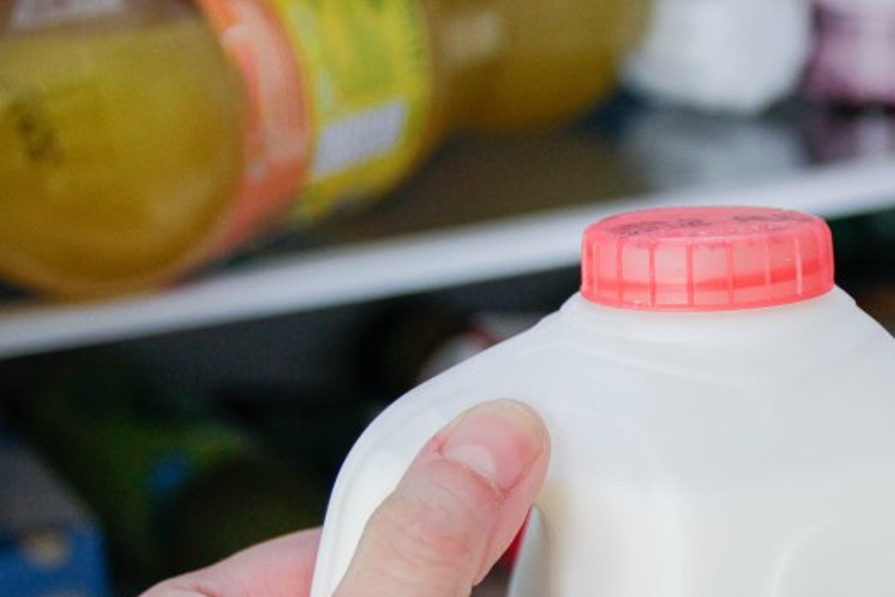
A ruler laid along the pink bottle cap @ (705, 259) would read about 40 mm.
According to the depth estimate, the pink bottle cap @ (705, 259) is 377 mm from the camera.
